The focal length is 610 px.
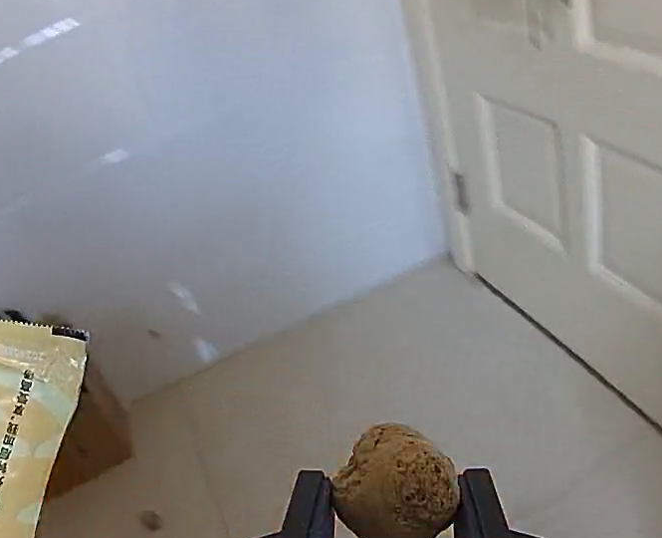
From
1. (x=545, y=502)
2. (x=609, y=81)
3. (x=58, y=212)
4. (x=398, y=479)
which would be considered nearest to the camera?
(x=398, y=479)

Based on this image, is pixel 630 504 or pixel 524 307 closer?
pixel 630 504

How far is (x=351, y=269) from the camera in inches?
57.11

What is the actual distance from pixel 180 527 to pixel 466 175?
0.909m

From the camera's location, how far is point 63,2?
3.164 feet

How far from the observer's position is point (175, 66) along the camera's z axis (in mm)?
1100

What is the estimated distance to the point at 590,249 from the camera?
3.151 ft

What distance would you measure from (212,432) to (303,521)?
1200 mm

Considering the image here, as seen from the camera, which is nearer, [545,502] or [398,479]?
[398,479]

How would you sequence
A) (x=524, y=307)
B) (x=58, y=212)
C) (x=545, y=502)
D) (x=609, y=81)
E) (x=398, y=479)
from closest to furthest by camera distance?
(x=398, y=479)
(x=609, y=81)
(x=545, y=502)
(x=58, y=212)
(x=524, y=307)

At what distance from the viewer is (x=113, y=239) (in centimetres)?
119.4

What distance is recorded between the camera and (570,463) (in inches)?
37.36

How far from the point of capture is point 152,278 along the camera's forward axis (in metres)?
1.263

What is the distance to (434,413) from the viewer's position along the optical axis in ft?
3.700

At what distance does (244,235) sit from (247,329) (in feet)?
0.758

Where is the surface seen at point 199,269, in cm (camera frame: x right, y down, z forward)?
(-28.1, -0.2, 129.8)

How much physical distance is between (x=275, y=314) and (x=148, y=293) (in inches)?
11.98

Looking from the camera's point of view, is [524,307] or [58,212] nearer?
[58,212]

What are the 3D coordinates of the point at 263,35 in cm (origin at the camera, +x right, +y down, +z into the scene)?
(-13.7, -45.5, 113.6)

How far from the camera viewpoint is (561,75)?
839 mm

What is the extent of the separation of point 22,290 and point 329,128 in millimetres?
717

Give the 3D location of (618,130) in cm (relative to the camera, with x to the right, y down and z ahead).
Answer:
(39.3, -20.2, 77.5)

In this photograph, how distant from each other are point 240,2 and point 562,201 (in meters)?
0.695
